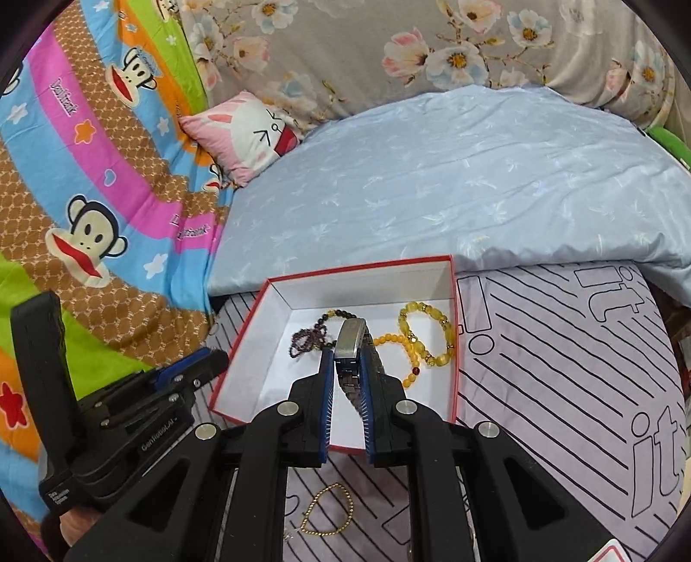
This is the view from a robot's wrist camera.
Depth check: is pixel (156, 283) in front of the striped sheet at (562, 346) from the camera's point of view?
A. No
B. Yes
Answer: A.
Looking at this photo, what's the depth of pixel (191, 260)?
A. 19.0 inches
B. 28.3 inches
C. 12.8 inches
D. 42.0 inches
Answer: A.
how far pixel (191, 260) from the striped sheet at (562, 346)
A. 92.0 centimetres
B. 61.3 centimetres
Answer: B.
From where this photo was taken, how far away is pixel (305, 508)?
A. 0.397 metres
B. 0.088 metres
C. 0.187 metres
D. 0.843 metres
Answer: C.
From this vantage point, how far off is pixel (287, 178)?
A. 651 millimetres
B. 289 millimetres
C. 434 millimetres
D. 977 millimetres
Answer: A.
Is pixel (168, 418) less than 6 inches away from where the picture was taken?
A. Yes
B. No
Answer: A.
